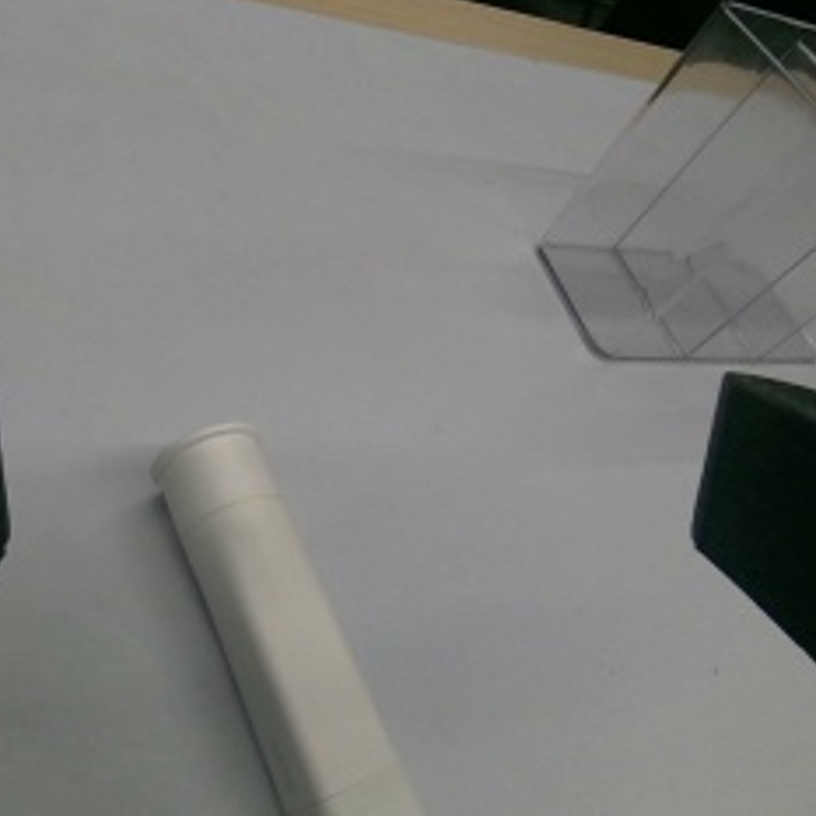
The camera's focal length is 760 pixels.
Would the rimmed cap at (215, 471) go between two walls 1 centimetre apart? Nope.
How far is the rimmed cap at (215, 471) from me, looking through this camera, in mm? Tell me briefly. From the viewpoint of this photo, the rimmed cap at (215, 471) is 167 millimetres away.
